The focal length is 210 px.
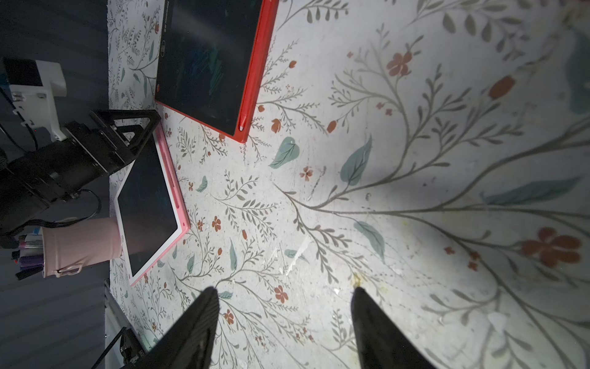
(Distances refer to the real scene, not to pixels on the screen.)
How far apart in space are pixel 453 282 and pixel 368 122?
94mm

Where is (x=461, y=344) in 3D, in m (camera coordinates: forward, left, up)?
(0.106, -0.091, -0.079)

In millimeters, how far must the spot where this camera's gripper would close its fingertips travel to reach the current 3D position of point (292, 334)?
104

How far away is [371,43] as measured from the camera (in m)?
0.129

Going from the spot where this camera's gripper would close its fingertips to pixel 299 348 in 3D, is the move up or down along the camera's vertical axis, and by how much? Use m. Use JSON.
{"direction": "down", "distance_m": 0.077}

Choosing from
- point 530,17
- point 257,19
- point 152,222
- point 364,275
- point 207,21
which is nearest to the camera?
point 530,17

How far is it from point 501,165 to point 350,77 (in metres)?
0.091

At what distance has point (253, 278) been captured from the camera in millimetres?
200

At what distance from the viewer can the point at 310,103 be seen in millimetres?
157

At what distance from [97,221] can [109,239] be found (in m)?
0.044

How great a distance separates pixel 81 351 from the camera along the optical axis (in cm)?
55.5

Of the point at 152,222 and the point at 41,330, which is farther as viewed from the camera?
the point at 41,330

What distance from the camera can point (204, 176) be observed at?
24.8cm

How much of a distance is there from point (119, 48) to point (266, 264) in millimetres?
527

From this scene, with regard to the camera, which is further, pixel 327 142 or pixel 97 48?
pixel 97 48

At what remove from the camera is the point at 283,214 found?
0.577 feet

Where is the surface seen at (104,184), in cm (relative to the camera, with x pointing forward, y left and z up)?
(53.2, 46.8, -0.9)

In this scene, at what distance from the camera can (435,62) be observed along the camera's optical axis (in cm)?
11.0

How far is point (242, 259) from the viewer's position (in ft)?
0.685

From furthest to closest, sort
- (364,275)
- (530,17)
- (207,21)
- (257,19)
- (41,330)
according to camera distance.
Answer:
1. (41,330)
2. (207,21)
3. (257,19)
4. (364,275)
5. (530,17)

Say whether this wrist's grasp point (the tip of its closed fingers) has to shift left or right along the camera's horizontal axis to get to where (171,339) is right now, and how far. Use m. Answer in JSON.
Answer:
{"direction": "left", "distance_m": 0.035}

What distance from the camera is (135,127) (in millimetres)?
303

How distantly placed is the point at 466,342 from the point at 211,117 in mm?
257

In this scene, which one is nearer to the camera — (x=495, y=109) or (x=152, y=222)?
(x=495, y=109)

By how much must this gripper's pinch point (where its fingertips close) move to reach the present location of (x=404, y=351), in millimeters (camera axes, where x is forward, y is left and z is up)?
(-34, -34, 4)

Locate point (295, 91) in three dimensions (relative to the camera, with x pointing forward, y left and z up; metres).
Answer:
(0.165, -0.008, 0.066)
